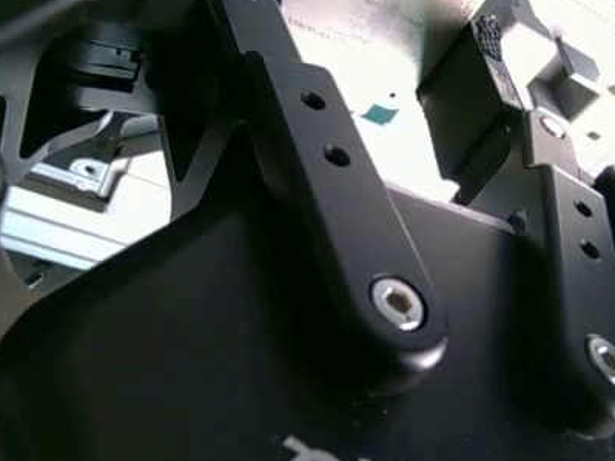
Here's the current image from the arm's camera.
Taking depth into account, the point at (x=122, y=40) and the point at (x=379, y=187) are 5 cm apart.
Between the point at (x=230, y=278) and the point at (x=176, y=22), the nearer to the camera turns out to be the point at (x=230, y=278).
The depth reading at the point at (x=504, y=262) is 10 cm.
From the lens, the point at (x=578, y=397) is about 7 cm away.
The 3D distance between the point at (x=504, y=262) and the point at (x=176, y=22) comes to 7 cm.
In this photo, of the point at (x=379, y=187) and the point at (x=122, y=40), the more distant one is the point at (x=122, y=40).
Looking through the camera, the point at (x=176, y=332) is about 7 cm away.
